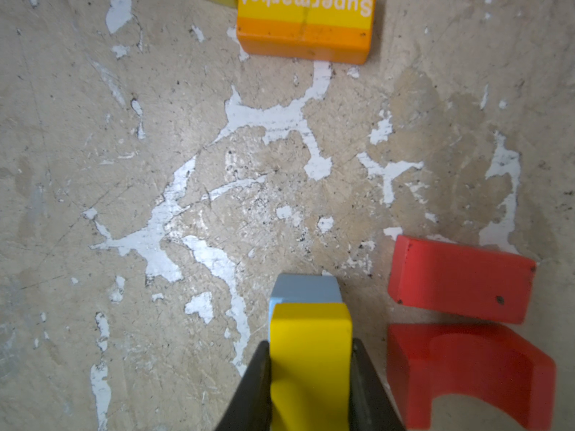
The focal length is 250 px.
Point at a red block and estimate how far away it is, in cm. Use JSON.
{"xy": [461, 277], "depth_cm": 11.2}
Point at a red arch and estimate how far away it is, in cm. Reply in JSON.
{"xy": [467, 362], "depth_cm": 11.8}
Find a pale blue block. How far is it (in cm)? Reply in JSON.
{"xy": [303, 289], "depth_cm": 10.8}
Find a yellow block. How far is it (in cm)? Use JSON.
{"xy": [310, 328], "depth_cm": 8.2}
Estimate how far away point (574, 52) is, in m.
0.116
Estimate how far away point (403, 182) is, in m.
0.123
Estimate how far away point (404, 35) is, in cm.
11.7
